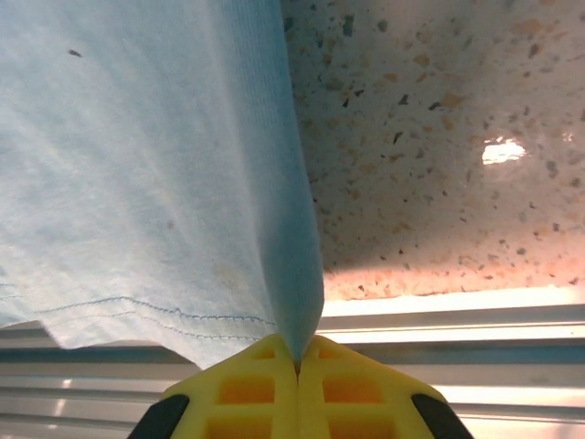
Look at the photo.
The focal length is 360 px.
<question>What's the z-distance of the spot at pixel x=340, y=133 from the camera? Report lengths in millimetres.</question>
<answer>91 millimetres</answer>
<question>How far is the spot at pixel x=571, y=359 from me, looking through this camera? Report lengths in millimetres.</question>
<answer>118 millimetres</answer>
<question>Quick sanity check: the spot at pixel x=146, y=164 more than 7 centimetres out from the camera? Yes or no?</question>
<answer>Yes</answer>
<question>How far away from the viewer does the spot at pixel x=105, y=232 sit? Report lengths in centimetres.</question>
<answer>11.6 centimetres</answer>
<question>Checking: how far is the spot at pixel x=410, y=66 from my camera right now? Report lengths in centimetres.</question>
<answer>7.9 centimetres</answer>
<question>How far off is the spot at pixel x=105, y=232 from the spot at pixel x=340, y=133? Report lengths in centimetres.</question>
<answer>8.1 centimetres</answer>
